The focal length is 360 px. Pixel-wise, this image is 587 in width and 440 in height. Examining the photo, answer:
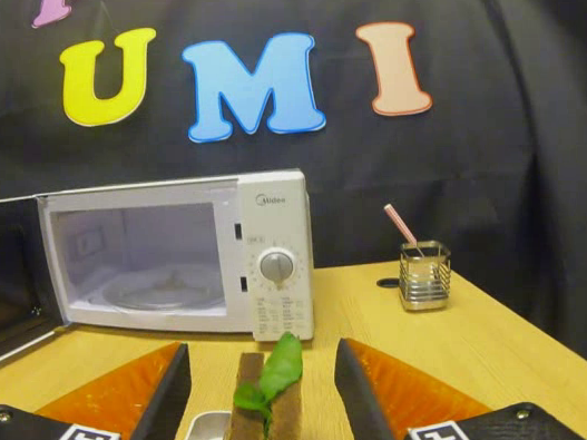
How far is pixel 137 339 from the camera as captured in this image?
1.551 ft

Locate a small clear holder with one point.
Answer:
(424, 275)

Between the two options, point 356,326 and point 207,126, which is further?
point 207,126

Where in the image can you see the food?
(261, 429)

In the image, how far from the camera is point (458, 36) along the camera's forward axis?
0.730 meters

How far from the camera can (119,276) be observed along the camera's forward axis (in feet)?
1.965

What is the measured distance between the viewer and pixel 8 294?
37.9 cm

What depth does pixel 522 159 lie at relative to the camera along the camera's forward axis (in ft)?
2.375

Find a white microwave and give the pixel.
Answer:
(194, 257)

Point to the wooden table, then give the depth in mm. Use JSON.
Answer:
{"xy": [500, 355], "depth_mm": 347}

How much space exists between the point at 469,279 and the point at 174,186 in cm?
72.0

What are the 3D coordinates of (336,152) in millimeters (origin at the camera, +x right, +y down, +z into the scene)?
(99, -174, 803)

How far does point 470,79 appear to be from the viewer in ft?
2.422

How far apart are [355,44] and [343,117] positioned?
219 millimetres

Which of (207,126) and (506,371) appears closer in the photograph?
(506,371)

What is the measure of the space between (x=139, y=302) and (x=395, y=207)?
0.584 metres

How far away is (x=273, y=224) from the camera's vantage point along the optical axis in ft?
1.330

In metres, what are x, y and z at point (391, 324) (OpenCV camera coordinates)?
(0.142, 0.172, 0.490)

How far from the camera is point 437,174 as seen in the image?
793 millimetres

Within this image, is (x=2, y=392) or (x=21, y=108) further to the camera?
(x=21, y=108)

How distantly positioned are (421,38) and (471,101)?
0.220 m
